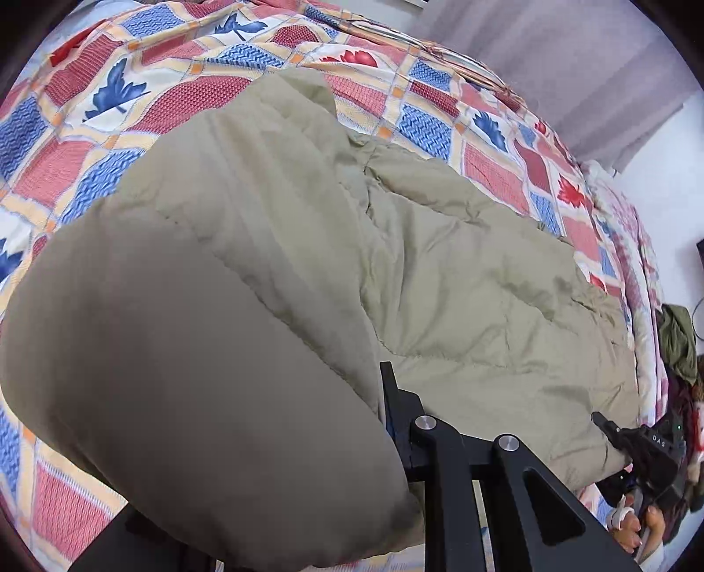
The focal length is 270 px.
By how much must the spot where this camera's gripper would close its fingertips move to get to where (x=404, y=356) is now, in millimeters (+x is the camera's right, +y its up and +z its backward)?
(29, 2, -25)

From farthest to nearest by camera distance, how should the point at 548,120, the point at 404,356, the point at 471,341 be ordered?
the point at 548,120, the point at 471,341, the point at 404,356

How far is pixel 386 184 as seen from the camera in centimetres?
20.9

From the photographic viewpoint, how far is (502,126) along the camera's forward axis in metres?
0.441

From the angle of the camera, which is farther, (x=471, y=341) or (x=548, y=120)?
(x=548, y=120)

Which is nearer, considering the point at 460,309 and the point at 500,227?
the point at 460,309

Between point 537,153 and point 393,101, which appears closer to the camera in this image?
point 393,101

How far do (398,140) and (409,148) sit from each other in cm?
1.9

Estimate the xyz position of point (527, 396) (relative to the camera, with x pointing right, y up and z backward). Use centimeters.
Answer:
(14.2, -7.8, -18.2)

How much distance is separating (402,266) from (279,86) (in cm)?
15.8

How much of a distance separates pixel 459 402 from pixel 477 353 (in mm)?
39

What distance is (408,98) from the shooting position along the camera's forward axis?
345 millimetres

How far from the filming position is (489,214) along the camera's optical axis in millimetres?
227

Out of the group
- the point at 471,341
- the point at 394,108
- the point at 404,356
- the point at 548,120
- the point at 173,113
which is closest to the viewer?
the point at 404,356

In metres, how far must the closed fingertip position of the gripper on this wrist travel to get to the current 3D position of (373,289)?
0.050

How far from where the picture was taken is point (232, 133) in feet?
0.377

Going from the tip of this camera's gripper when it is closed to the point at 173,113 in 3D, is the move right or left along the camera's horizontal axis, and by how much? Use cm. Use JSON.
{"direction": "left", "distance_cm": 20.3}

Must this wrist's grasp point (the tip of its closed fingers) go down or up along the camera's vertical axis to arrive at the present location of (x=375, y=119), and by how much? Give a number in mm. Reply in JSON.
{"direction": "up", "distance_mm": 279}

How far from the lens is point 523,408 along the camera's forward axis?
0.584ft

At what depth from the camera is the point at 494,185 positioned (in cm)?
37.6

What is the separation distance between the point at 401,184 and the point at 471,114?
0.358 meters

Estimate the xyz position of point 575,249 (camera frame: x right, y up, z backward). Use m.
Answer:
(0.455, 0.107, -0.417)

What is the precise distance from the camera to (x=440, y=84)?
426 mm

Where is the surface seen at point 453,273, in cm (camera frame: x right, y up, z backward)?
(7.0, 2.0, -18.4)

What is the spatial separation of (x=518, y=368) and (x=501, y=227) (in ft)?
0.432

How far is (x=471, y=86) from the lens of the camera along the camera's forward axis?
46.9 cm

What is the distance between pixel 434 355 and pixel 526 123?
0.787 m
